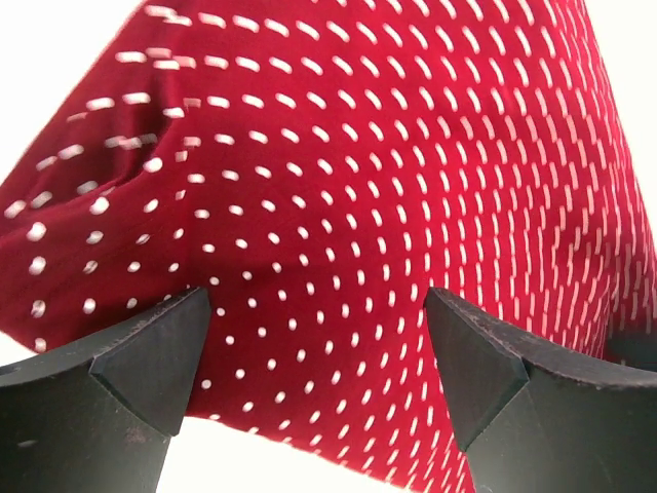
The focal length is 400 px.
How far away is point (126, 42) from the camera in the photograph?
4.32 inches

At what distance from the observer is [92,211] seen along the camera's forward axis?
109 millimetres

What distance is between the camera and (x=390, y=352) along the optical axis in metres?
0.183

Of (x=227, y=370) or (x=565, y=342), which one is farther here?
(x=565, y=342)

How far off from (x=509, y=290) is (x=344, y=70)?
14.2cm

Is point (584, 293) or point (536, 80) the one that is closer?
point (536, 80)

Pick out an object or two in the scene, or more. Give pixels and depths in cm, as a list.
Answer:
- cloth (318, 348): 16.4 cm

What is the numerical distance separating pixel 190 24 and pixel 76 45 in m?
0.036

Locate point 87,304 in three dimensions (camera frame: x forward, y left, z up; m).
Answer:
(0.116, 0.071, -0.015)

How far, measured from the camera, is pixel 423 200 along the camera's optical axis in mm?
169

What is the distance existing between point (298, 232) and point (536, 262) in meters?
0.141

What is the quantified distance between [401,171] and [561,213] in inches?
4.22

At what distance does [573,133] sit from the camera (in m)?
0.200

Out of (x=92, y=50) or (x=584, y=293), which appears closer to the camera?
(x=92, y=50)

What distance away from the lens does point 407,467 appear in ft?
0.710

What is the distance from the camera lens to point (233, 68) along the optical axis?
0.123m

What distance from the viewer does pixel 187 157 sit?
123 mm

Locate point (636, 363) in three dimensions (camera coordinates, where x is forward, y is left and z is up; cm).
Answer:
(27.9, -21.5, -7.8)
